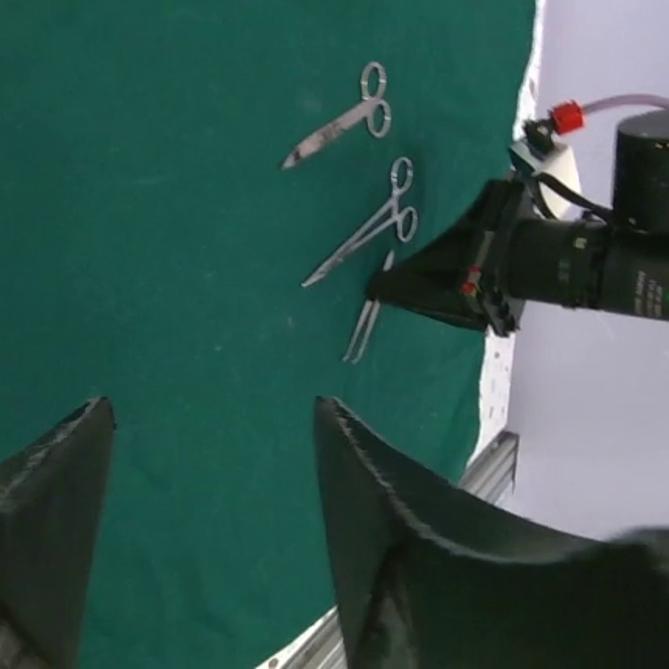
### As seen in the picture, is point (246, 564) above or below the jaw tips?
In the picture, point (246, 564) is below the jaw tips.

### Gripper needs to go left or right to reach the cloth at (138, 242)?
To line up with the cloth at (138, 242), the gripper must shift left.

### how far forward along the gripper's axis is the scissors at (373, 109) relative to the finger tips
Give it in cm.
The forward distance from the fingertips along the gripper's axis to the scissors at (373, 109) is 30.7 centimetres.

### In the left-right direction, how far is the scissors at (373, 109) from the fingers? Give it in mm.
Measured sideways from the fingers, the position of the scissors at (373, 109) is 100 millimetres right.

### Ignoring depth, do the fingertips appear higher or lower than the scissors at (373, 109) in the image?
The fingertips are lower in the image.

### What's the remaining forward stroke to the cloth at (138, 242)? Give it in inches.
In the pointing direction, the distance still to close between the jaws and the cloth at (138, 242) is 5.2 inches.

